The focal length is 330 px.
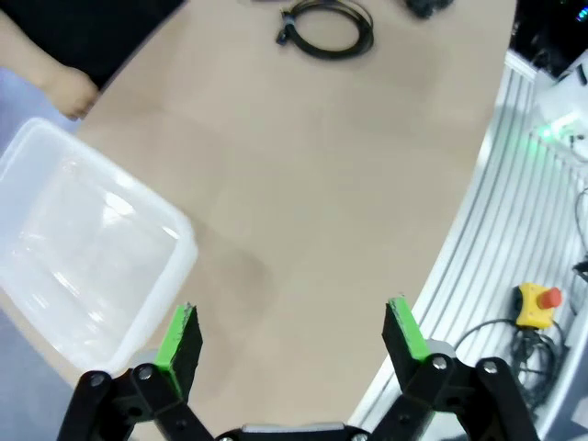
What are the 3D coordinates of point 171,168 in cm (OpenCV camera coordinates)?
(-17.6, -8.3, 45.4)

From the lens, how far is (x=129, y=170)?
0.45 metres

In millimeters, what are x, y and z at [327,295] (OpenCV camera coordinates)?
(44, 88, 418)

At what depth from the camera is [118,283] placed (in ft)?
1.36

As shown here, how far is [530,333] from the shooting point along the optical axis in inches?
20.12

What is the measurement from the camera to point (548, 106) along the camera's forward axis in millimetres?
608

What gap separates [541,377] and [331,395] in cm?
50.3

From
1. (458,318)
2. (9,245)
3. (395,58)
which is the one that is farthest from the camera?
(458,318)

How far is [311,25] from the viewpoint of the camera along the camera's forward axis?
508mm

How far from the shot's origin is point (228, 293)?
1.372 feet

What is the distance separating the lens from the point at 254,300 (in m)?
0.42

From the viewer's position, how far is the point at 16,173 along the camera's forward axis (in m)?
0.36

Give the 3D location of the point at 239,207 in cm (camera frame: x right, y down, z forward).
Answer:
(-7.2, -2.6, 44.2)

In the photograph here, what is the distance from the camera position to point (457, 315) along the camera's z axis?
21.90 inches

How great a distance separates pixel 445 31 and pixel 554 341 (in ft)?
2.25

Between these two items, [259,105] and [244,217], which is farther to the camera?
[259,105]

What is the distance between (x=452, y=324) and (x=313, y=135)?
1.383 ft

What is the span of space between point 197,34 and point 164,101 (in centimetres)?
14.8

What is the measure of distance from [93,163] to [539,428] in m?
0.88

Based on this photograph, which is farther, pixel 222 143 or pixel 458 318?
pixel 458 318

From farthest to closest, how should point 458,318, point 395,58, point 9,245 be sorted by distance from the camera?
point 458,318
point 395,58
point 9,245

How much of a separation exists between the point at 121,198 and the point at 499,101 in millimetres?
818

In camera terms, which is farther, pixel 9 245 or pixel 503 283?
pixel 503 283
